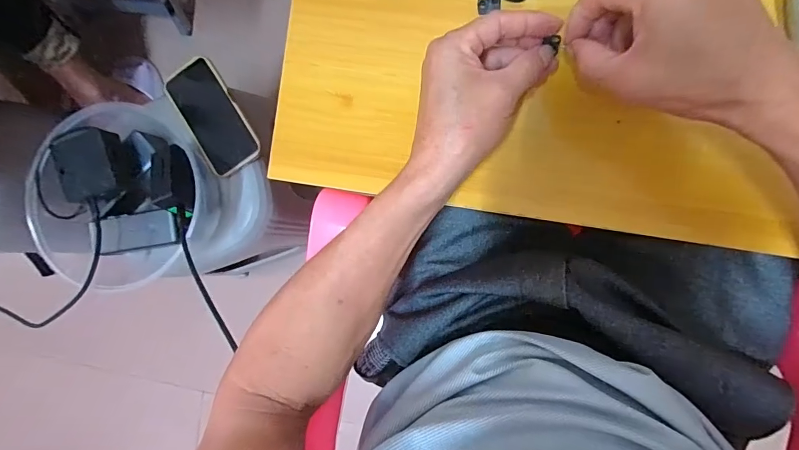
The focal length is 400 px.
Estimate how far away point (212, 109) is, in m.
0.565
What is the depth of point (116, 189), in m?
0.503
